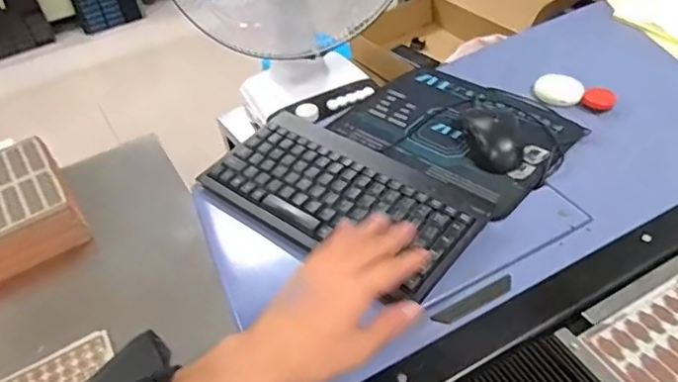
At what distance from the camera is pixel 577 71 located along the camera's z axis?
75.8cm

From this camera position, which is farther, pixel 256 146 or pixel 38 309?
pixel 38 309

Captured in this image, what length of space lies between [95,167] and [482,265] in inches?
33.65

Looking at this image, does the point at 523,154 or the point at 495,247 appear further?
the point at 523,154

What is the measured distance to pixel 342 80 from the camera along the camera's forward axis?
3.957ft

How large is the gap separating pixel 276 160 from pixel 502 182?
25.1 centimetres

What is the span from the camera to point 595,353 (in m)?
0.449

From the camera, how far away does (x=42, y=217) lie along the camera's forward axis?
0.938 meters

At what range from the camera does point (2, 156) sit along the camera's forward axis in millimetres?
1053

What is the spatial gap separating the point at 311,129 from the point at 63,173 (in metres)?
0.667

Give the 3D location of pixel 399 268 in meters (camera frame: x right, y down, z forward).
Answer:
(0.048, 0.061, 0.438)

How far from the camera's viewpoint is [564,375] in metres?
0.437

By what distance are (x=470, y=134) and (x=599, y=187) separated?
0.500 ft

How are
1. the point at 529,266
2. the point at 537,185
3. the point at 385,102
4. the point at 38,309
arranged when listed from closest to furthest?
the point at 529,266 < the point at 537,185 < the point at 385,102 < the point at 38,309

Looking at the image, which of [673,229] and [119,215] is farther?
[119,215]

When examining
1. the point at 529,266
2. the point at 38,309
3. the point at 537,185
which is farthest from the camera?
the point at 38,309

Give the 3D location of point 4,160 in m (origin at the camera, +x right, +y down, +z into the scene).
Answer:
(-0.629, -0.057, 1.040)

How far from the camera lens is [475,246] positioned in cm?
53.3

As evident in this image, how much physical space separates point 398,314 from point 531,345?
12.3 centimetres

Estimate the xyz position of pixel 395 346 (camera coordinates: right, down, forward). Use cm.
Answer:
(4.8, 13.0, 46.4)

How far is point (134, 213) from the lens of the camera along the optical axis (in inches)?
40.15

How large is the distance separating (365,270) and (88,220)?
73.4cm

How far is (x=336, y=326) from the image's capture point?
0.397 metres
